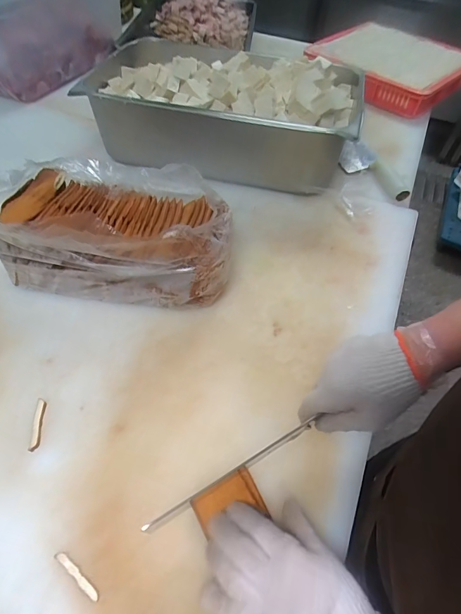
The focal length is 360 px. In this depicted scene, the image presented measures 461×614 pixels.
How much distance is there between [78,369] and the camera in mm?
482

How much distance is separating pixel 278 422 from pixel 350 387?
0.154 m

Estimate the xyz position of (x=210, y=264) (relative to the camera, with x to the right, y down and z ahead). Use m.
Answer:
(-0.026, -0.056, 0.476)

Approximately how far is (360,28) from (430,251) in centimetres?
102.7

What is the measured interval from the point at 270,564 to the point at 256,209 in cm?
56.4

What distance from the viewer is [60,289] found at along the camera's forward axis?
535 mm

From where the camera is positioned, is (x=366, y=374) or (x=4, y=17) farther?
(x=4, y=17)

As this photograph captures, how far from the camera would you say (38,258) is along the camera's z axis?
484 mm

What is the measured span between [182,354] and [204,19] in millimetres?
1236

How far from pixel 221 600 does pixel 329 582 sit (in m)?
0.091

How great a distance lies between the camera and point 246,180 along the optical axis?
0.726 m

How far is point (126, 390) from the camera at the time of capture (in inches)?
18.36

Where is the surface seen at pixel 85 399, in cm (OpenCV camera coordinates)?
(-18.4, 11.7, 45.6)

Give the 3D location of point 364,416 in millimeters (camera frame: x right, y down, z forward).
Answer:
(121, 99, 325)

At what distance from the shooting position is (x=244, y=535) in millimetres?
320

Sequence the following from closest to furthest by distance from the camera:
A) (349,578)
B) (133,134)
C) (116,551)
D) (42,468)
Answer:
(349,578) → (116,551) → (42,468) → (133,134)

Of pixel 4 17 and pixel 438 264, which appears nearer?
pixel 4 17

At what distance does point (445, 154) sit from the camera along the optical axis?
79.22 inches

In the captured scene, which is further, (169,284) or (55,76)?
(55,76)

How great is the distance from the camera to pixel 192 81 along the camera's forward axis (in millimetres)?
658

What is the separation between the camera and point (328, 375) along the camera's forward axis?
0.329 metres

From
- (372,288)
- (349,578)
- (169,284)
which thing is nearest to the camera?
(349,578)

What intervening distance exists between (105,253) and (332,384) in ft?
0.959
